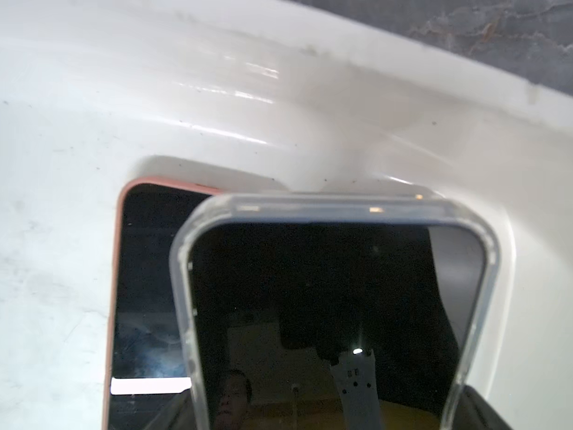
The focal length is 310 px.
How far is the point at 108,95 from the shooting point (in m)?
0.147

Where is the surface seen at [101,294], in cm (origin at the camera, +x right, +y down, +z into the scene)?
(-8.9, 3.7, 16.6)

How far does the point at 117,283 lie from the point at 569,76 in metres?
0.237

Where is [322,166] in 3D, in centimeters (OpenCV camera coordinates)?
(1.8, -2.2, 14.9)

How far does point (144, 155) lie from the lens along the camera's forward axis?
5.99 inches

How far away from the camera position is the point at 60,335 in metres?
0.170

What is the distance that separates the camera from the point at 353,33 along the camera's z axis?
70 millimetres

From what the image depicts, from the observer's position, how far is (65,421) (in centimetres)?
17.9

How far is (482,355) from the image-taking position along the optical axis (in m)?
0.156

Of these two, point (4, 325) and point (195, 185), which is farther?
point (4, 325)

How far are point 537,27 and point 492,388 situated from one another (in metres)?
0.172

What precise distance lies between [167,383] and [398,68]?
167 mm

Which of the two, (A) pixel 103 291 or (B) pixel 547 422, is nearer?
(B) pixel 547 422

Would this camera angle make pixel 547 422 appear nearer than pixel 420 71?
No

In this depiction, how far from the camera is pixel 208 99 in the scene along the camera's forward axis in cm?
14.3

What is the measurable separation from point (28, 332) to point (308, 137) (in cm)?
16.4

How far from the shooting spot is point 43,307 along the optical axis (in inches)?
6.60

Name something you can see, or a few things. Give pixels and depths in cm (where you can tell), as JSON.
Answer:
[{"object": "storage box", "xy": [35, 69], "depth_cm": 14.6}, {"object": "pink-cased phone", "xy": [140, 285], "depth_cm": 15.4}, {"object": "clear-cased phone", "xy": [323, 309]}]
